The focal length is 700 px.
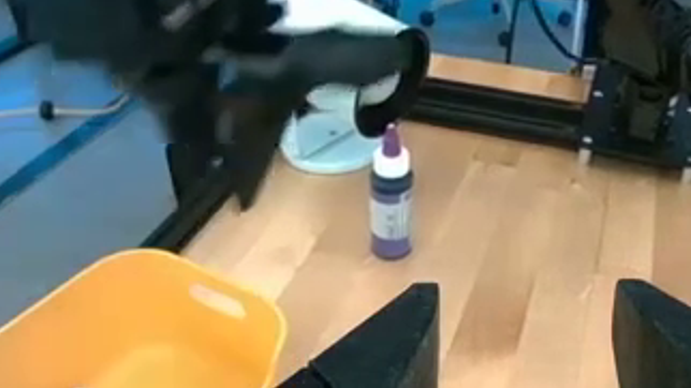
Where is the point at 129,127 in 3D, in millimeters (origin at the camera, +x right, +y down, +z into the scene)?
(-732, -231, 2579)

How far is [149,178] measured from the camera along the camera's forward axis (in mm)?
2314

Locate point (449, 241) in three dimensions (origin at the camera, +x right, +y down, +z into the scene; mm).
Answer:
(94, 42, 615)

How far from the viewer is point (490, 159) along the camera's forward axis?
71.9 cm

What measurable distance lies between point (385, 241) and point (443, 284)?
61 mm

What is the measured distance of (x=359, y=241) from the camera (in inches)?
24.42

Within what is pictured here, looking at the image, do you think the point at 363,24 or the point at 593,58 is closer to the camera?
the point at 363,24

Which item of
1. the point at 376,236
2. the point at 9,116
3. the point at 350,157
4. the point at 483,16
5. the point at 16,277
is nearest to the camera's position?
the point at 376,236

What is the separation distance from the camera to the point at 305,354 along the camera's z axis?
517 mm

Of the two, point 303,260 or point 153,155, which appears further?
point 153,155

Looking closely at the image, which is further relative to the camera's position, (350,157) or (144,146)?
(144,146)

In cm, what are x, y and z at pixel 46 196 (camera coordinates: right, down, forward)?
(-87.6, 0.7, 225.4)

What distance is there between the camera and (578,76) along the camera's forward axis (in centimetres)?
86.9

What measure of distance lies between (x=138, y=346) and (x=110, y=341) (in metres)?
0.02

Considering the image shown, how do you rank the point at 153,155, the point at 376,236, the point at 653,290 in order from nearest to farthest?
the point at 653,290 → the point at 376,236 → the point at 153,155

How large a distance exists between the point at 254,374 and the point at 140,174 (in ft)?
6.36

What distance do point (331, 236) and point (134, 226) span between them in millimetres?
1593

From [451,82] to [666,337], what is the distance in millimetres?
780

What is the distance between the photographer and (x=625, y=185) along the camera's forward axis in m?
0.67

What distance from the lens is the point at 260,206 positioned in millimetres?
664

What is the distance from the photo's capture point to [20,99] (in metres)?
2.80

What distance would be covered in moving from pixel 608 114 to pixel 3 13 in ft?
11.31

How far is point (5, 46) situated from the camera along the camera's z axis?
3.18 meters
